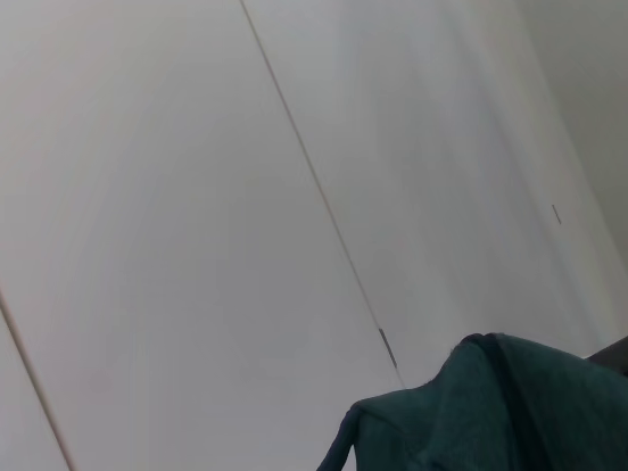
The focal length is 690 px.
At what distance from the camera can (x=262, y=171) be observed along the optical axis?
0.669m

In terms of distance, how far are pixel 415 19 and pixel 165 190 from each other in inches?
27.30

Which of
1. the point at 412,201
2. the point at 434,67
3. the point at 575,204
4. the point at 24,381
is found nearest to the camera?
the point at 24,381

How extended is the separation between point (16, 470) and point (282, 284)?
0.959ft

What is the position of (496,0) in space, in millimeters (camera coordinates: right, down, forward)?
(404, -521, 1548)

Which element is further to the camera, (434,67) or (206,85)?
(434,67)

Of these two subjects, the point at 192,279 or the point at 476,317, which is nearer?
the point at 192,279

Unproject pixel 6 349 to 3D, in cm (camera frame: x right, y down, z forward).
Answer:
(-18.1, 6.7, 41.3)

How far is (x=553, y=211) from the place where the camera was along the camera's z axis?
1376 millimetres

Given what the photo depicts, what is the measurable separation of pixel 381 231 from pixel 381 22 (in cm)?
35.9

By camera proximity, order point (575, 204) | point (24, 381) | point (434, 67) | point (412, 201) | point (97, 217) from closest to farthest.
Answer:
point (24, 381), point (97, 217), point (412, 201), point (434, 67), point (575, 204)

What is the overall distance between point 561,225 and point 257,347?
977 millimetres

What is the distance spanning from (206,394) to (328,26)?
20.63 inches

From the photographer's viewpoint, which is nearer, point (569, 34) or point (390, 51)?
point (390, 51)

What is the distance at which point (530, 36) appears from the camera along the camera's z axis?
5.571 ft

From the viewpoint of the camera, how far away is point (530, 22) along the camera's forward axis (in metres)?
1.693

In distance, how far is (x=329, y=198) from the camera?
747 mm

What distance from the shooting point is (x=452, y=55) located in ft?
3.923

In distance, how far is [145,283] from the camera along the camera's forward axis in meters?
0.512

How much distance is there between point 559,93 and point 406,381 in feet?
3.868

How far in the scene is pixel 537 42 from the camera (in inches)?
66.71

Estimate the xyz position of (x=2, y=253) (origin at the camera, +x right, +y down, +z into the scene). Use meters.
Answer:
(-0.191, 0.011, 0.433)

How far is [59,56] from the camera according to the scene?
1.708 feet
